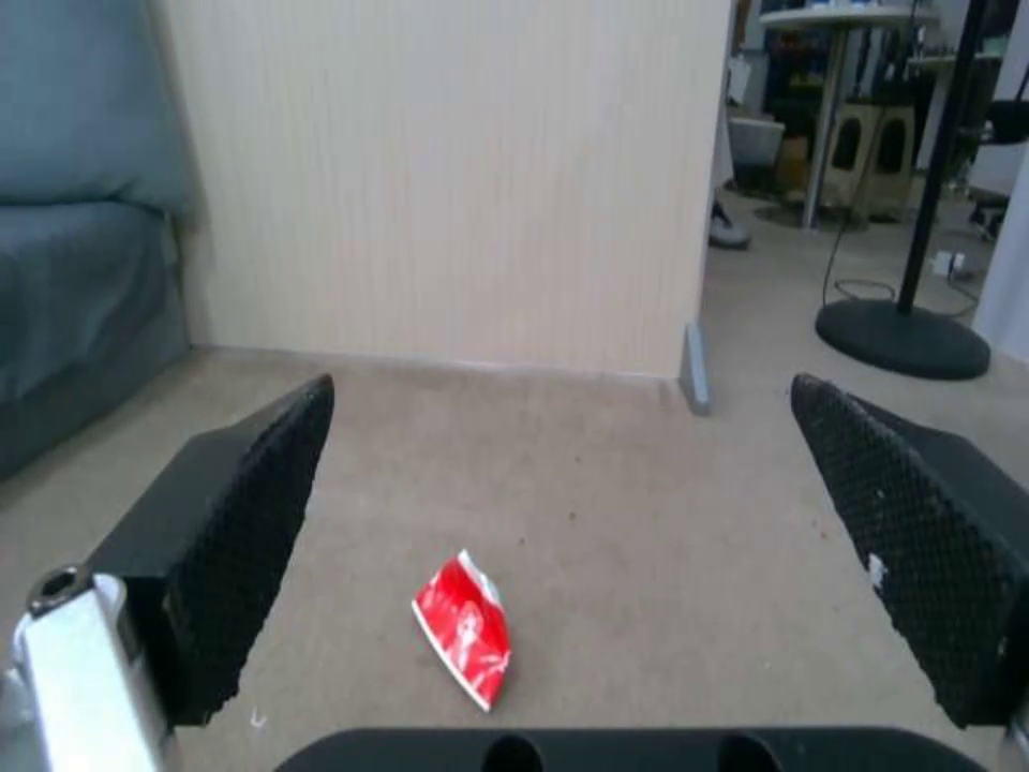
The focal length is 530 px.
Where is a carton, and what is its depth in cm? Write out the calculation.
Pixel: (463, 632)
Edges: (434, 576), (505, 674)
Apparent span = sqrt((505 - 434)^2 + (674 - 576)^2) = 121 px
Actual span ≈ 13.4 cm
Depth = focal length * actual span / apparent span = 530 * 13.4 / 121 = 58.7 cm
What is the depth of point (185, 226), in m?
1.237
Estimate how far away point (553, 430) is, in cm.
104.0
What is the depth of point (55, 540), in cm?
79.7
